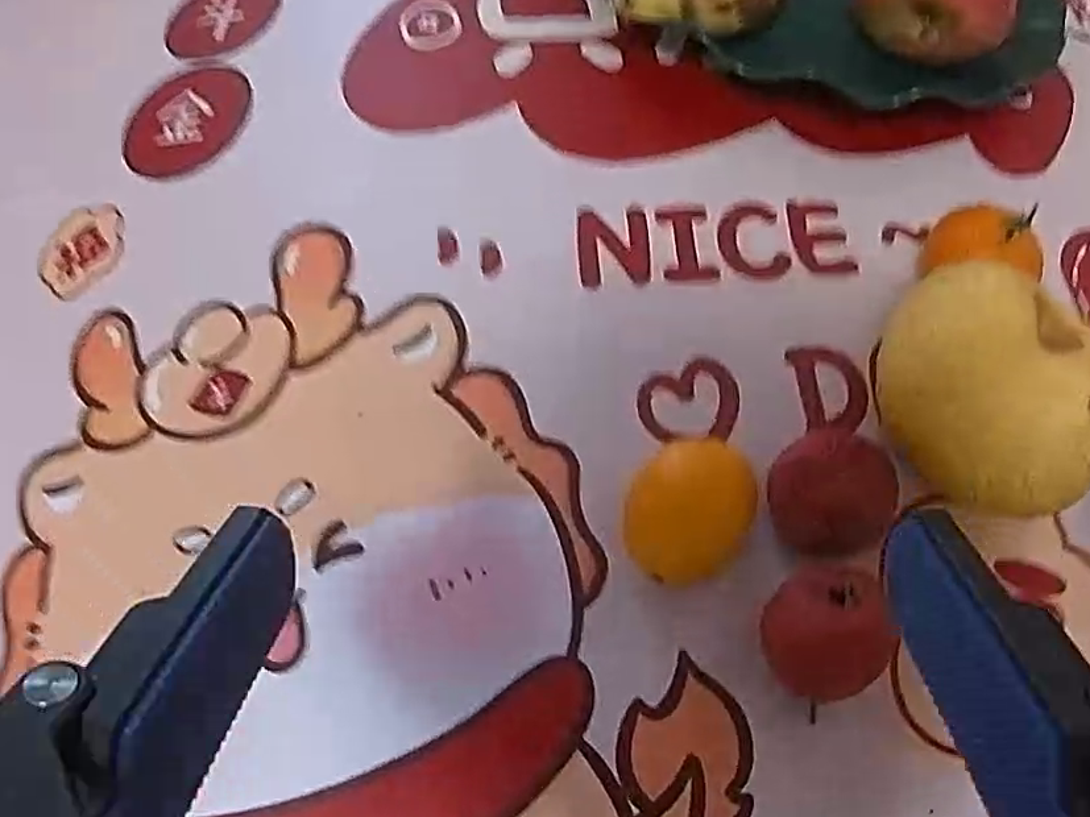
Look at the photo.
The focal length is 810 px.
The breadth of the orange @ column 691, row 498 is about 3.7 centimetres.
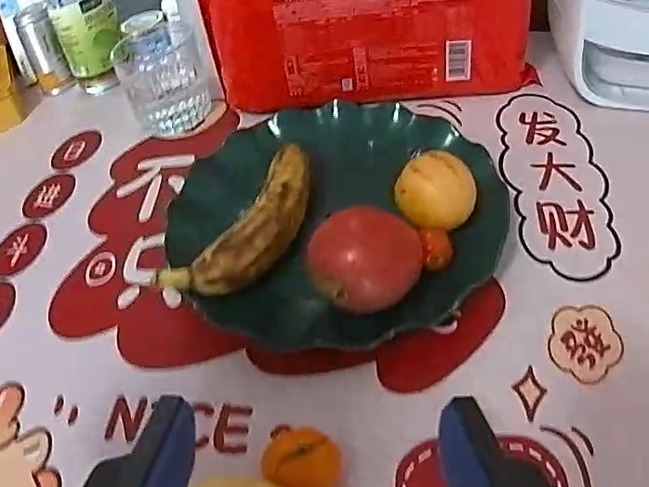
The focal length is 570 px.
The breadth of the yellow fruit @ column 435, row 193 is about 5.3 centimetres.
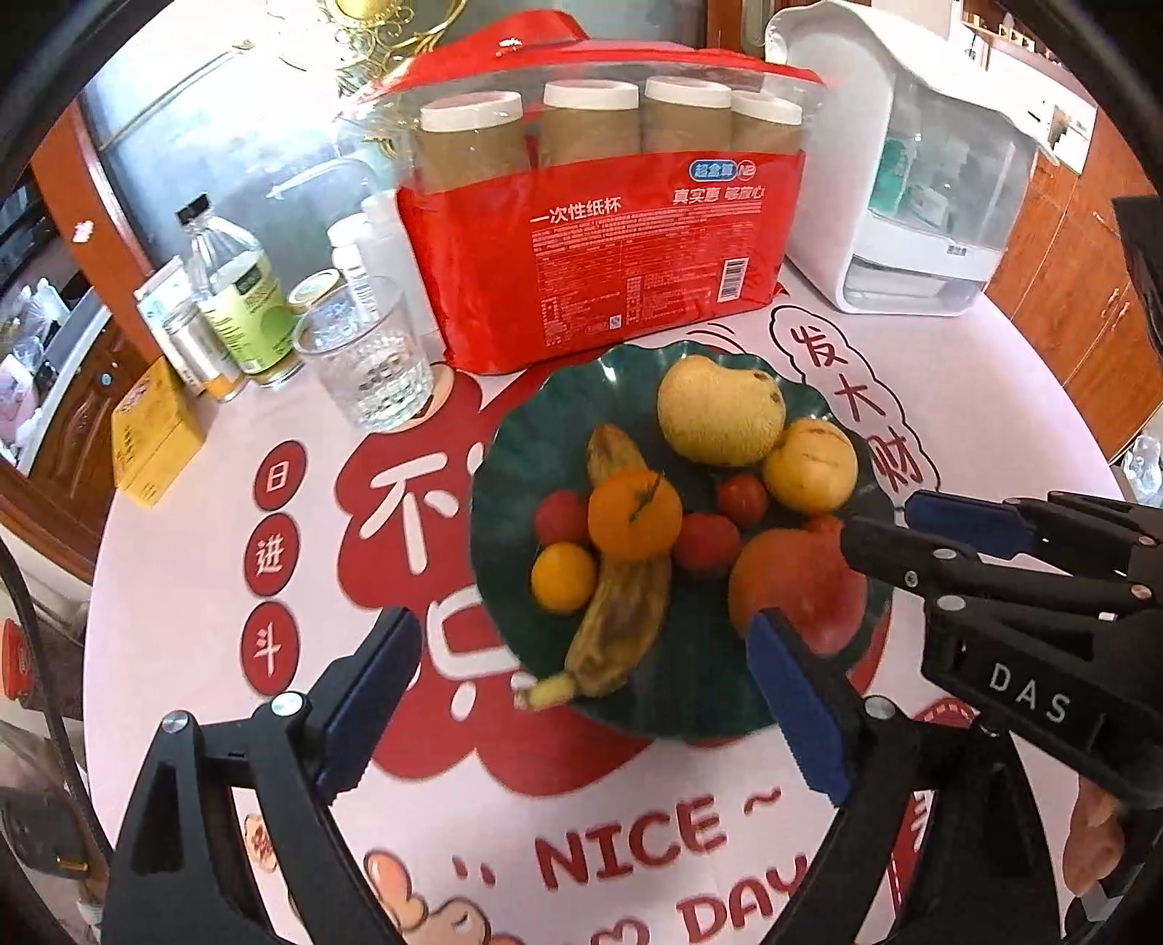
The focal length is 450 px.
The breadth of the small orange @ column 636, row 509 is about 3.9 centimetres.
